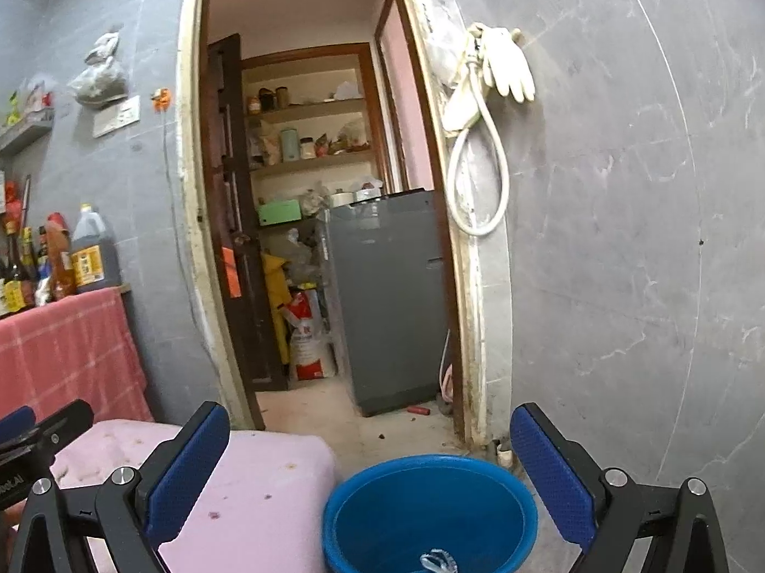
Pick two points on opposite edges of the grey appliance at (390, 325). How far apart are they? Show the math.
True size ~ 83.4 cm
Opposite edges: (373, 198), (401, 407)
Size in pixels = sqrt((401 - 373)**2 + (407 - 198)**2) = 211 px
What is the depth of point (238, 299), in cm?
158.8
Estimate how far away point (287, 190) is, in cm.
199.8
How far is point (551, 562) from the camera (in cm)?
51.5
